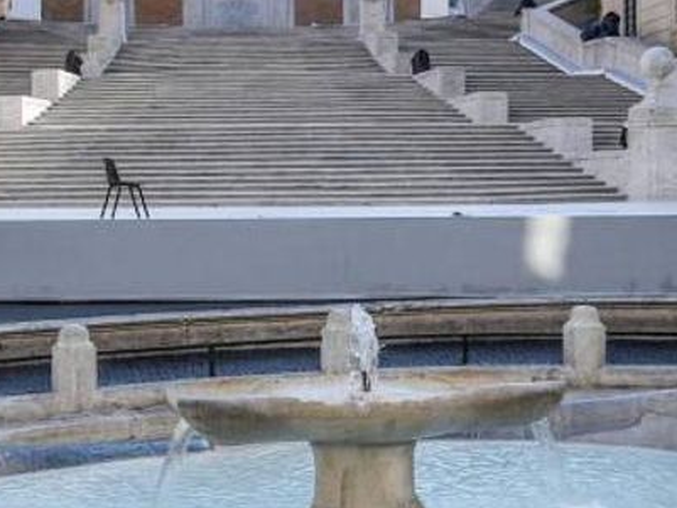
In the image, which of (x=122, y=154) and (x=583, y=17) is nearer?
(x=122, y=154)

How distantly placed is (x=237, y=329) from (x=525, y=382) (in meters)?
5.19

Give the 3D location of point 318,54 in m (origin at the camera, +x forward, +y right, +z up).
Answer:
(32.09, -0.55, 5.15)

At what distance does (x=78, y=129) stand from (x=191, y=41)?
1155cm

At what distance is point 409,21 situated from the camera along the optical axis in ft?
139

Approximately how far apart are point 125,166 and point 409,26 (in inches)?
745

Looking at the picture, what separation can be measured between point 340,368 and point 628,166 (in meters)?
12.9

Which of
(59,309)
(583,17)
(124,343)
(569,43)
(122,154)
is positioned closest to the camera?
(124,343)

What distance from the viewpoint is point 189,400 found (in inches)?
203

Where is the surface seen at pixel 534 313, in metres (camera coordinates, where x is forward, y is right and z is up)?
(11.07, 1.66, -0.49)

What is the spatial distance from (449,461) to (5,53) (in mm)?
27514

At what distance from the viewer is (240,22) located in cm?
4422

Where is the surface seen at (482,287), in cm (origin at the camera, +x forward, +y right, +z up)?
(1308, 144, -33)

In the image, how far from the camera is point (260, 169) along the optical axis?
2097 cm

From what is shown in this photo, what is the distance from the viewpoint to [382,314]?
10824mm

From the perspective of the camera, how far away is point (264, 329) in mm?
10584

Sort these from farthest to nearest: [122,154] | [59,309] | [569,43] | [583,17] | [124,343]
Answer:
[583,17] > [569,43] > [122,154] > [59,309] > [124,343]

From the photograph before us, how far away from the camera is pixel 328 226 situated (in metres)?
13.0

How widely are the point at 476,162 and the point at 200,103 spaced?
23.0 feet

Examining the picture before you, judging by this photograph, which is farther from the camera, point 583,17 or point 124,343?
point 583,17

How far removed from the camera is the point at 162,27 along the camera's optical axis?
133ft

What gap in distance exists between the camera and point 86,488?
6565mm

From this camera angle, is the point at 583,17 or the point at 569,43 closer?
the point at 569,43
